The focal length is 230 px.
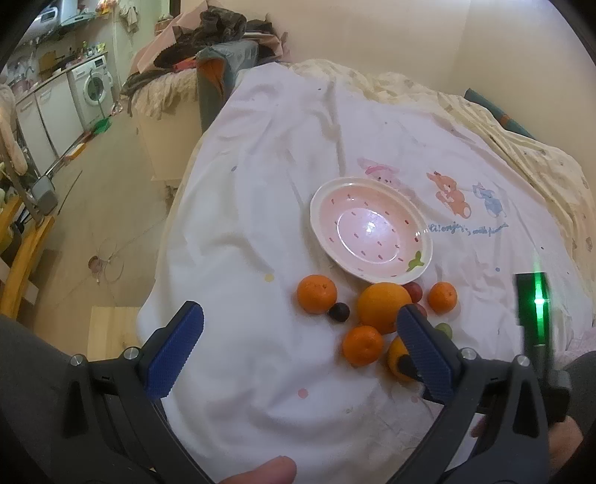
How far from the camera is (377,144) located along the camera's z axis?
50.2cm

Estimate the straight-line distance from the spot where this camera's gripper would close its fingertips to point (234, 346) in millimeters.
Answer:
109

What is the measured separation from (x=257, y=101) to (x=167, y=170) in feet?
1.92

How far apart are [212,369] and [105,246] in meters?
1.02

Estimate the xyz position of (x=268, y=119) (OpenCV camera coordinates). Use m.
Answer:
(-0.069, -0.272, 0.468)

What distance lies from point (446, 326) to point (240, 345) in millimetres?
246

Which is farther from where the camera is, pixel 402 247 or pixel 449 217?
pixel 449 217

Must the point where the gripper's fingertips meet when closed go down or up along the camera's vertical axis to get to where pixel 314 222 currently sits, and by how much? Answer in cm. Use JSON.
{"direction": "up", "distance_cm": 5.7}

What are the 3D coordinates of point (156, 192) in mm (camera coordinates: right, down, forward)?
(-732, -238, 999)

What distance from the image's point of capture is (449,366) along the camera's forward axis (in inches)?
2.22

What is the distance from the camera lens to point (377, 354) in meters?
0.20

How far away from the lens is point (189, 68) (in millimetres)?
523

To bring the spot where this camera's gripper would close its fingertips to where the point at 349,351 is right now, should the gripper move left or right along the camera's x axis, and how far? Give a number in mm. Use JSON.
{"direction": "right", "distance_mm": 51}

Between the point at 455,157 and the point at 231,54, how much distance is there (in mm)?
659

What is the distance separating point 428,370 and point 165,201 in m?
1.16

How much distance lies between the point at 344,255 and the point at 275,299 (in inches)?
4.59

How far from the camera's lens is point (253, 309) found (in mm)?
218

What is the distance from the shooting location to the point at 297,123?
0.50 metres

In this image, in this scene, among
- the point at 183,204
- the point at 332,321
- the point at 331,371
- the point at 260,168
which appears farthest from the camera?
the point at 260,168

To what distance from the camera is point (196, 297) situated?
0.728 feet

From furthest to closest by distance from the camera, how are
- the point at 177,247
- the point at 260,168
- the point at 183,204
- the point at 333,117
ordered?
the point at 333,117 > the point at 260,168 > the point at 183,204 > the point at 177,247

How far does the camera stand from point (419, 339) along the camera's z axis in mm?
80

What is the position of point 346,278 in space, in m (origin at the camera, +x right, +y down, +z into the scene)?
(0.058, 0.049, 0.278)

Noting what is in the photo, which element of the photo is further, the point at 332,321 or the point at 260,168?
the point at 260,168

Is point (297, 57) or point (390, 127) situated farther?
point (297, 57)

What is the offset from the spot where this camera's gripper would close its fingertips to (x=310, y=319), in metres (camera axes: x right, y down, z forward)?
(0.012, 0.051, 0.105)

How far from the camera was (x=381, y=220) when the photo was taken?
364 millimetres
